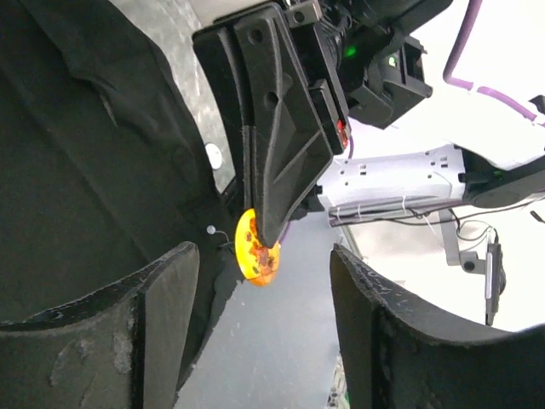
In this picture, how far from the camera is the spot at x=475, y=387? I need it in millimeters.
45 mm.

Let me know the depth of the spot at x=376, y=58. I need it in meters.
0.277 m.

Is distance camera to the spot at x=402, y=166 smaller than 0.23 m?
No.

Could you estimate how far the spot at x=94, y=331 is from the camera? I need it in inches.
2.6 in.

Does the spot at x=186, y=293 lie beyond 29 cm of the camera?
No.

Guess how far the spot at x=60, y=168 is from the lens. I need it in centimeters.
37.0 cm.

